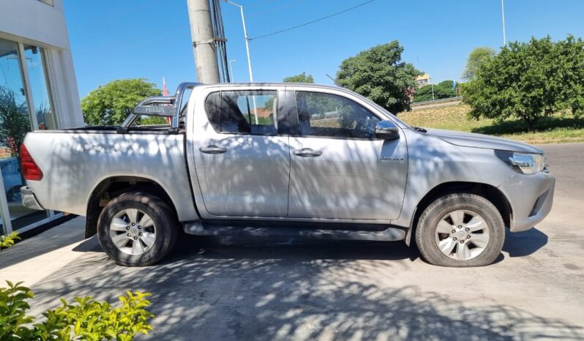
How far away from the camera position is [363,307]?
3.39 metres

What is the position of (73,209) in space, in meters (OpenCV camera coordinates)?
(-2.45, 0.44, 4.51)

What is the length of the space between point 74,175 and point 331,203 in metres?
2.82

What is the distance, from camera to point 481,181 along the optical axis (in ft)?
13.3

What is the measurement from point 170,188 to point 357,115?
2175mm

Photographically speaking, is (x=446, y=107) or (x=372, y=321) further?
(x=446, y=107)

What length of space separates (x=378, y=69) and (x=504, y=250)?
3110 centimetres

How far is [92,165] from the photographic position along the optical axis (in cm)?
437

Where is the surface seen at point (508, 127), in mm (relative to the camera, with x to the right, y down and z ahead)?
(11383, -2253, 21172)

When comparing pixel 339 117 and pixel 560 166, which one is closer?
pixel 339 117

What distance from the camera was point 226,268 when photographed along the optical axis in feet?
14.4

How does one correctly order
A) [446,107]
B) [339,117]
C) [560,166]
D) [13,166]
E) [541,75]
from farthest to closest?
1. [446,107]
2. [541,75]
3. [560,166]
4. [13,166]
5. [339,117]

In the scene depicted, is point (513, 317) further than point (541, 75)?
No

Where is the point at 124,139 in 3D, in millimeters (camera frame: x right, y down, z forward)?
(-1832, -339, 4387)

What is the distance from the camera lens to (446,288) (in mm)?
3707

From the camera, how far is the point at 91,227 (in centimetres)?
463

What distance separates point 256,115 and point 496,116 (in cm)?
1830

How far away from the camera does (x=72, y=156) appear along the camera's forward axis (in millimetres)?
4383

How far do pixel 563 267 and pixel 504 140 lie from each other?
1.44 m

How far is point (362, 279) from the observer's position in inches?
156

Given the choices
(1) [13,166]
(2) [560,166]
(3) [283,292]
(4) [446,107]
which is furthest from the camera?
(4) [446,107]

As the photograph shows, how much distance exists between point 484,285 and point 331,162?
1853 mm

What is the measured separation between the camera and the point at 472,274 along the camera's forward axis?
4.01 m
